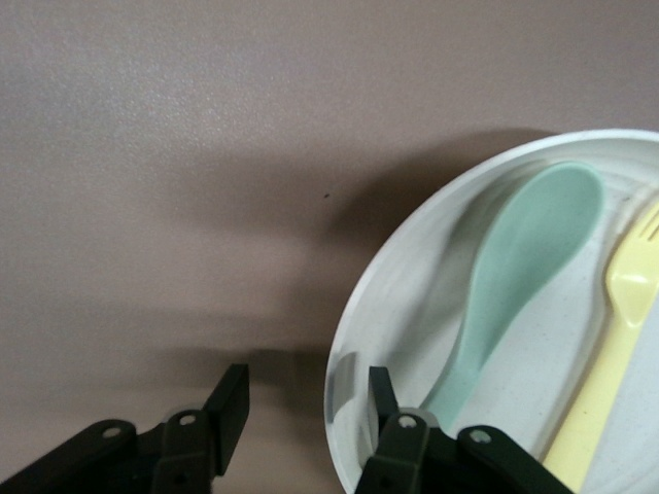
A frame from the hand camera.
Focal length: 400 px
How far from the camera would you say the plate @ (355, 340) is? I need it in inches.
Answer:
Approx. 6.2 in.
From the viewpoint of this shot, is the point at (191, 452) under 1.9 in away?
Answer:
No.
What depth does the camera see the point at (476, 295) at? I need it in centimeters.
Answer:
Approx. 15.2 cm.
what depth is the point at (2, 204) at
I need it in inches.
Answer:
Approx. 5.7 in.
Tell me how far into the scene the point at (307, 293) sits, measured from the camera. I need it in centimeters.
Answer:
Approx. 16.6 cm.
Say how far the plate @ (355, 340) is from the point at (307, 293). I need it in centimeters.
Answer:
Approx. 2.8 cm.
